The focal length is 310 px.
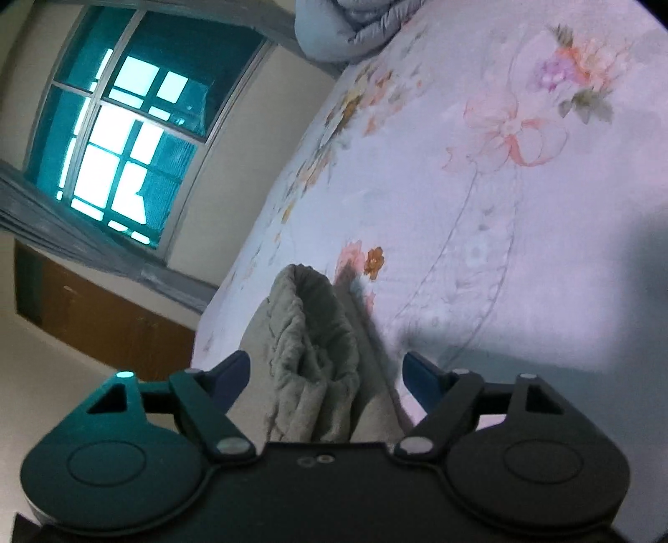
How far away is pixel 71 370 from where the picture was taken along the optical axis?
201.6 cm

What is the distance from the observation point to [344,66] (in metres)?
1.34

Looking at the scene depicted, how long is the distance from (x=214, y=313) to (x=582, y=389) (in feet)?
4.13

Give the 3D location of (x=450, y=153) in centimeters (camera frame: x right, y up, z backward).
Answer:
(8.4, 9.3, -19.2)

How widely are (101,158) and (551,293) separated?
2.35 metres

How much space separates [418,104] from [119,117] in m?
2.07

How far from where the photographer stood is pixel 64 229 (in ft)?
4.94

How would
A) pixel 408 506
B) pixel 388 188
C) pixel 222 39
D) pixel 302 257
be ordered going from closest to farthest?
pixel 408 506 → pixel 388 188 → pixel 302 257 → pixel 222 39

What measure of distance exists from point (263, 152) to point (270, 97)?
13.06 inches

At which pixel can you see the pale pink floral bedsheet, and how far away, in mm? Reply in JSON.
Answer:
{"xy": [480, 234], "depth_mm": 143}

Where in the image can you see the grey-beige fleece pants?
[311,347]

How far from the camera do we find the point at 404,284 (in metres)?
0.19

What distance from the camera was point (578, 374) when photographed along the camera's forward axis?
74 millimetres

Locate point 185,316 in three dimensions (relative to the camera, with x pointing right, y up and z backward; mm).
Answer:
(-1043, -213, -2098)

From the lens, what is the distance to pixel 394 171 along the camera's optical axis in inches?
10.31

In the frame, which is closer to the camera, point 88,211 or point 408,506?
point 408,506

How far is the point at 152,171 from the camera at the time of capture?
1.69m

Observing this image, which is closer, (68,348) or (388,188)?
(388,188)

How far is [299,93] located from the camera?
1.51 m
